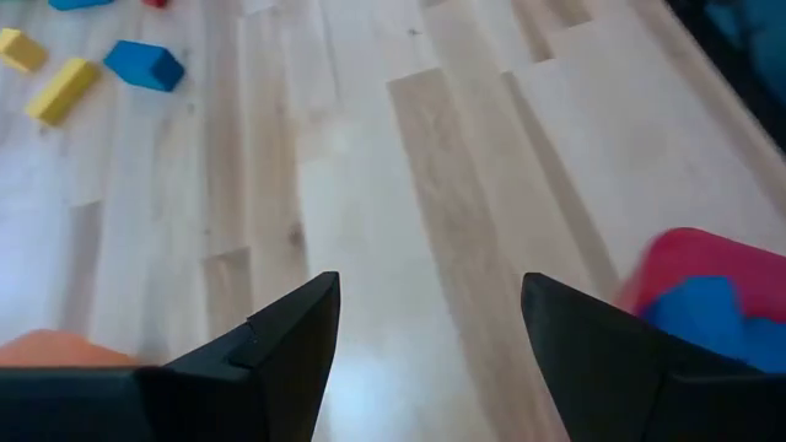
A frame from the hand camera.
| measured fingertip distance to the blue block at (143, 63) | 39 centimeters |
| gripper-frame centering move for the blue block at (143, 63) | left by 24 centimeters and up by 7 centimeters |
